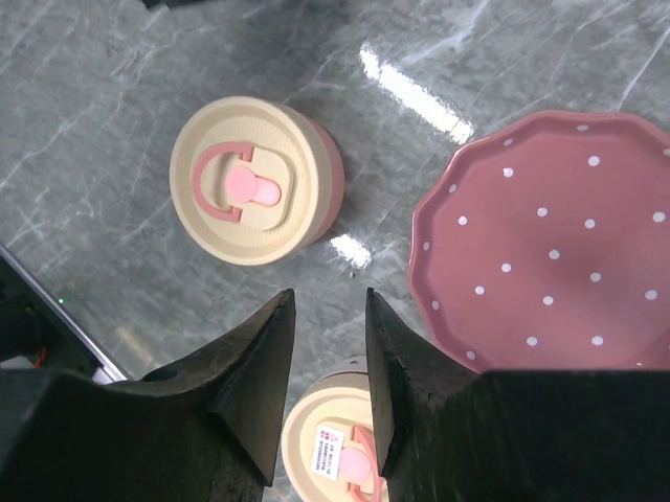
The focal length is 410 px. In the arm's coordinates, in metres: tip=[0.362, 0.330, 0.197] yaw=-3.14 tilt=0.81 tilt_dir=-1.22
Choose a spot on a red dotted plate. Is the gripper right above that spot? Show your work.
Red dotted plate: at (555, 241)
Going straight down, the gripper lands at: (412, 248)
Gap right in the image ≈ 0.094 m
Gap up in the image ≈ 0.008 m
Image right, in the arm's axes = (cos(yaw), sin(yaw)) = (cos(-3.14), sin(-3.14)) = (-1.000, -0.002)
Image up, in the arm's axes = (-sin(yaw), cos(yaw)) = (0.002, -1.000)
Move = gap right * image right + gap up * image up = 0.094 * (-1.000, -0.002) + 0.008 * (0.002, -1.000) = (-0.094, -0.008) m
New position = tip + move = (0.362, 0.330) + (-0.094, -0.008) = (0.268, 0.322) m
Length of the move = sqrt((-0.094)^2 + (-0.008)^2) = 0.094 m
Lined up (within 0.02 m)? 0.094 >= 0.02, so no
